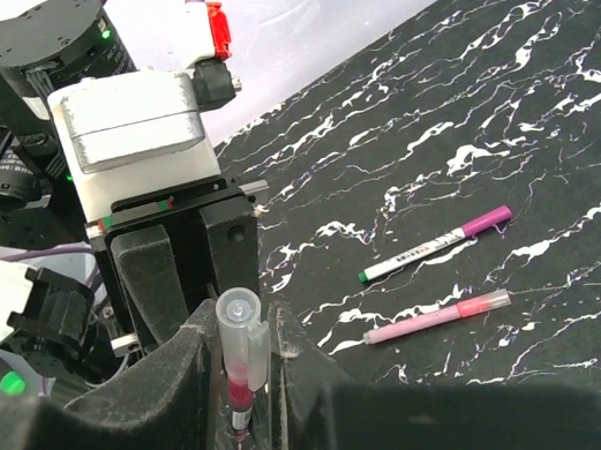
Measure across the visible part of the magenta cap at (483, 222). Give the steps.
Actual size ≈ 4.1 cm
Endpoints: (464, 232), (508, 210)
Size in pixels = √((508 − 464)² + (232 − 210)²) = 49 px
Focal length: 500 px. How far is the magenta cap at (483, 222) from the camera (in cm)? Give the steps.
Depth = focal length × actual size ÷ size in pixels = 500 × 4.1 ÷ 49 = 41.8 cm
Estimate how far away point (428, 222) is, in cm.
46.9
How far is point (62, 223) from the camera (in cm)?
28.5
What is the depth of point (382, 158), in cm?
54.0
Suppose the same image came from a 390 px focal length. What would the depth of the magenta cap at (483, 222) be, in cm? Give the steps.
Depth = focal length × actual size ÷ size in pixels = 390 × 4.1 ÷ 49 = 32.6 cm
